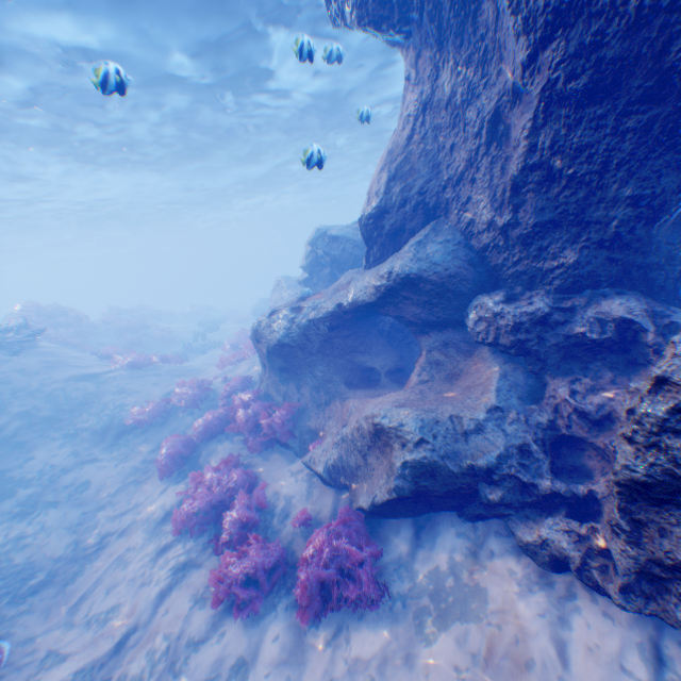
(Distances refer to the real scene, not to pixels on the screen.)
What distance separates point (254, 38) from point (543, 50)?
45.1 ft

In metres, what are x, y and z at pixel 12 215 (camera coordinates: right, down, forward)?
(-29.69, -11.31, 30.80)

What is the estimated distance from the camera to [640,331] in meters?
4.82

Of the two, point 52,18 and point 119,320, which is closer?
point 52,18

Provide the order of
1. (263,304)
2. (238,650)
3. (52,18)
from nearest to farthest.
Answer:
(238,650) → (52,18) → (263,304)

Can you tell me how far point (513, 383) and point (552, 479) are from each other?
1.61 meters

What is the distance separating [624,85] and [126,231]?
5630 centimetres

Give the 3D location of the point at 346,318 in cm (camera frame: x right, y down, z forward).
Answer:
(15, -57, 882)

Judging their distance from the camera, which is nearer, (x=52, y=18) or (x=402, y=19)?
(x=402, y=19)

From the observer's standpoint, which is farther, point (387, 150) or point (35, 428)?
point (35, 428)

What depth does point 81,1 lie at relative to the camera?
1035 centimetres

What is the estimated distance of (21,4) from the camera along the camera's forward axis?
10.1m

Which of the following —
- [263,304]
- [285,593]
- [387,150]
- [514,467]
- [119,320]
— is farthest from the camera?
[263,304]

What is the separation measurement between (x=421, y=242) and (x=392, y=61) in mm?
14997

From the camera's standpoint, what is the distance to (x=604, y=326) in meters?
5.13

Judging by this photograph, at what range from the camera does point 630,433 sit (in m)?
3.27

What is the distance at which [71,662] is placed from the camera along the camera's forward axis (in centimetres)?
563

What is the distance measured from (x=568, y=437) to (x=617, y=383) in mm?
1086

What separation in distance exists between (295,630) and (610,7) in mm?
8804

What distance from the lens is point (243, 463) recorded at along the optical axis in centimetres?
895

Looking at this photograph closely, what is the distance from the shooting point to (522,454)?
5.05m

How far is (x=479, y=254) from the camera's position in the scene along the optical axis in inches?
257

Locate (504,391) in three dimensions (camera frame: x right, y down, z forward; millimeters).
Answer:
(2740, 842, 5676)
